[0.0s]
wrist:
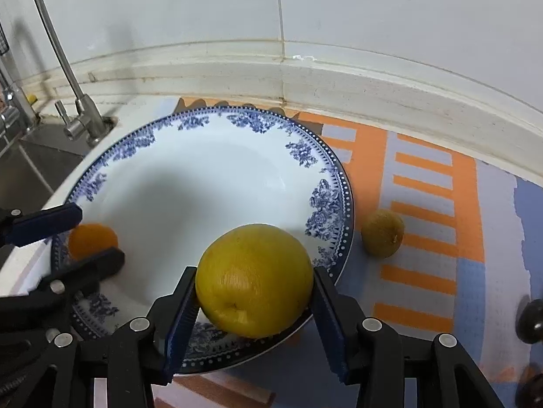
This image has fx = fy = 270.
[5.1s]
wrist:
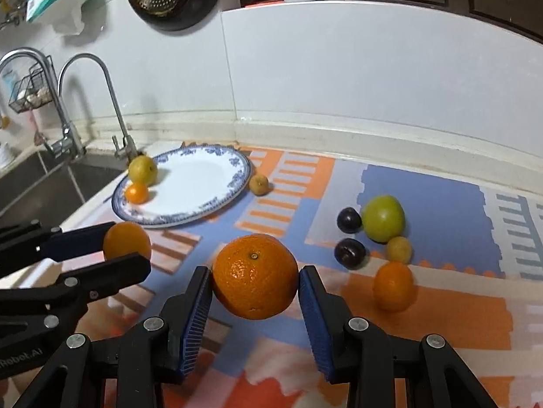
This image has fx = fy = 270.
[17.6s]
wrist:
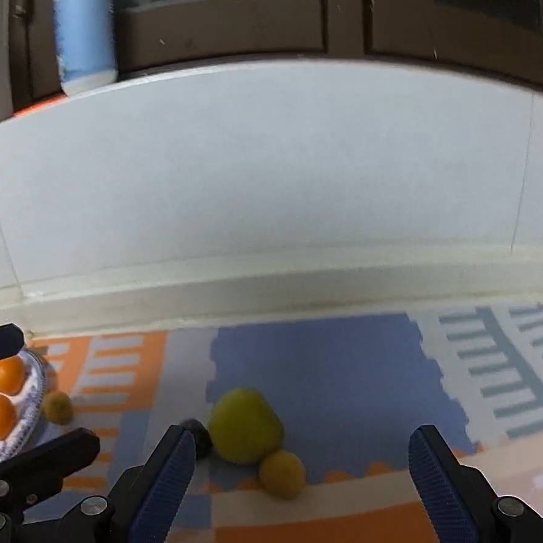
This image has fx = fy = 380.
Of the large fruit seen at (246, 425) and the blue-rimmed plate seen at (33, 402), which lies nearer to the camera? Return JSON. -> {"estimate": "large fruit"}
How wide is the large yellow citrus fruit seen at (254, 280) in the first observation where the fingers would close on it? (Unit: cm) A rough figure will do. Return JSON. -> {"estimate_cm": 4}
